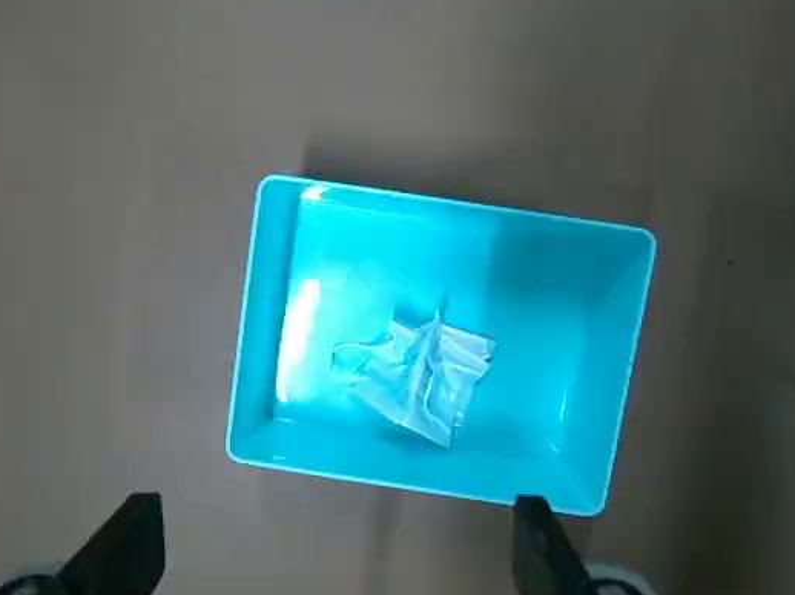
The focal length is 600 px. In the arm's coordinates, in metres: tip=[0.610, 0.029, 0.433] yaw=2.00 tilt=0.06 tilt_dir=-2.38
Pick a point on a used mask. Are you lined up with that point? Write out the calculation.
Used mask: at (415, 368)
Where the gripper would land: (381, 330)
Offset right in the image ≈ 0.032 m
Offset up in the image ≈ -0.028 m
Image right, in the arm's axes = (cos(yaw), sin(yaw)) = (cos(2.00), sin(2.00)) = (-0.416, 0.909)
Image up, in the arm's axes = (-sin(yaw), cos(yaw)) = (-0.909, -0.416)
Move = offset right · image right + offset up · image up = 0.032 · (-0.416, 0.909) + (-0.028) · (-0.909, -0.416) = (0.012, 0.041) m
Goal = tip + move = (0.610, 0.029) + (0.012, 0.041) = (0.622, 0.070) m
Length of the move = √(0.012² + 0.041²) = 0.043 m
Lined up (within 0.02 m)? 0.043 ≥ 0.02, so no
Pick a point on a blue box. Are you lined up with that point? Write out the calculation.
Blue box: at (263, 319)
Where the gripper would land: (381, 330)
Offset right in the image ≈ -0.105 m
Offset up in the image ≈ 0.016 m
Image right, in the arm's axes = (cos(yaw), sin(yaw)) = (cos(2.00), sin(2.00)) = (-0.416, 0.909)
Image up, in the arm's axes = (-sin(yaw), cos(yaw)) = (-0.909, -0.416)
Move = offset right · image right + offset up · image up = -0.105 · (-0.416, 0.909) + 0.016 · (-0.909, -0.416) = (0.029, -0.102) m
Goal = tip + move = (0.610, 0.029) + (0.029, -0.102) = (0.639, -0.073) m
Length of the move = √(0.029² + (-0.102)²) = 0.106 m
Lined up (within 0.02 m)? 0.106 ≥ 0.02, so no
